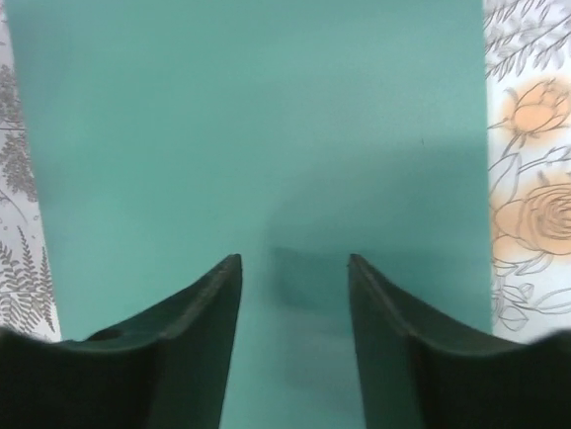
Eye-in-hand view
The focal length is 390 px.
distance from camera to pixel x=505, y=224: 142 millimeters
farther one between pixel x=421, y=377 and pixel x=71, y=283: pixel x=71, y=283
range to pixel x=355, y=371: 177 millimeters
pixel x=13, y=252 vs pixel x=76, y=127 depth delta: 48 millimeters
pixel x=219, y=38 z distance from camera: 183 millimeters
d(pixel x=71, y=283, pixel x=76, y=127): 101 millimeters
